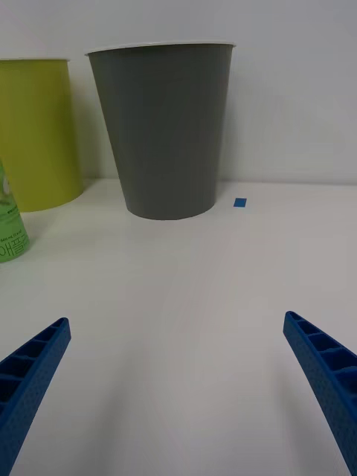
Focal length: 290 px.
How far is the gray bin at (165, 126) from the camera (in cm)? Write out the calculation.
Physical size: about 23.1 cm
Opposite edges: (160, 43), (166, 219)
Size in the image = sqrt((166 - 160)^2 + (219 - 43)^2) = 176 px
Depth = focal length * physical size / size in the image = 290 * 23.1 / 176 = 38.1 cm
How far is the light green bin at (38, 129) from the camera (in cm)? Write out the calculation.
Physical size: about 22.7 cm
Opposite edges: (27, 60), (46, 208)
Size in the image = sqrt((46 - 27)^2 + (208 - 60)^2) = 149 px
Depth = focal length * physical size / size in the image = 290 * 22.7 / 149 = 44.2 cm
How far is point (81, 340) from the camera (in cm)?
25.9
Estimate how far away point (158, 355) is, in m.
0.24
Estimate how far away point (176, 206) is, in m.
0.45
